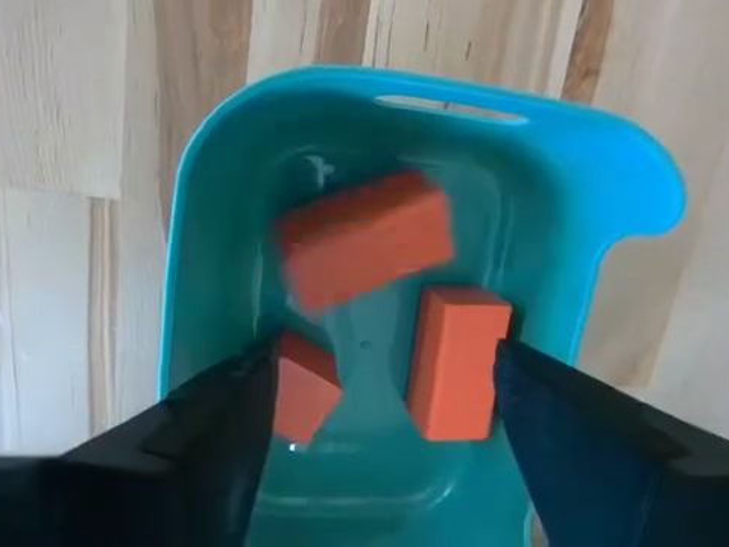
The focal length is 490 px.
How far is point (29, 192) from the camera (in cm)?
18.8
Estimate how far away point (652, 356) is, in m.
0.257
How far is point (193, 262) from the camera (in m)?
0.142
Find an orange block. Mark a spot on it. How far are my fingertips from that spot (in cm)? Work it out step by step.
Where the fingertips would meet: at (397, 364), depth ≈ 11.0 cm
Orange block: at (366, 236), depth ≈ 17.2 cm
Forward = object depth - fingertip depth = 17.2 - 11.0 = 6.2 cm
Right of the fingertips ≈ -0.5 cm
Down from the fingertips ≈ -3.4 cm
Distance = √(forward² + right² + down²) = √(6.2² + (-0.5)² + (-3.4)²) = 7.1 cm
